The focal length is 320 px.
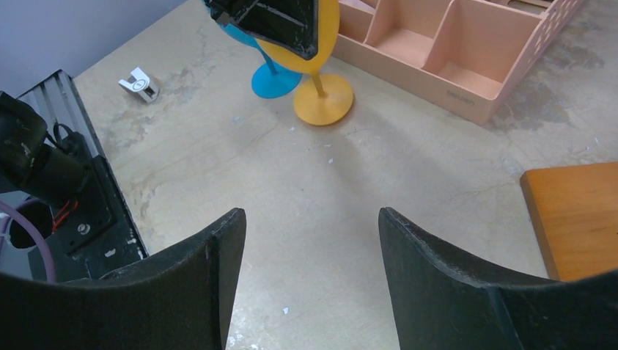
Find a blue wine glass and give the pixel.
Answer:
(273,78)

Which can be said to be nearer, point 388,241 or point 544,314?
point 544,314

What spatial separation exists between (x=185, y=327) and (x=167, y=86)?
1.641 ft

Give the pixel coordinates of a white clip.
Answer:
(138, 84)

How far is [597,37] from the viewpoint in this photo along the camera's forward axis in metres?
0.351

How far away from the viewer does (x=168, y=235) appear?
1.231ft

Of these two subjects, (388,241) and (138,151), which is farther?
(138,151)

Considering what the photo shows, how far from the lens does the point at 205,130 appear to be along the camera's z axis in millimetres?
440

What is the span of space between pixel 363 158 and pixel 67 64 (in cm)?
59.5

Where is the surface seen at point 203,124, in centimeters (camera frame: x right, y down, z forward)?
(-14.7, -7.0, 44.7)

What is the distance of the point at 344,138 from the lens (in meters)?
0.374

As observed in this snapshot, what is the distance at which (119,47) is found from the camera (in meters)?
0.600

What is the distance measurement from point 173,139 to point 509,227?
1.370 ft

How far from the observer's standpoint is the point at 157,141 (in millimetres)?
455

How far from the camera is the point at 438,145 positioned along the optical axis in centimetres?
33.9

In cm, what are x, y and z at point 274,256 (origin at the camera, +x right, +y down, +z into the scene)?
(-3.5, 8.4, 32.9)

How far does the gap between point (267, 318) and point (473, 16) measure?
361 mm

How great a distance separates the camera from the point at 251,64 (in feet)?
1.572

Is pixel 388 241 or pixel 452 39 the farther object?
pixel 452 39

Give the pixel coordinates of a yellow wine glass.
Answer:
[324, 106]
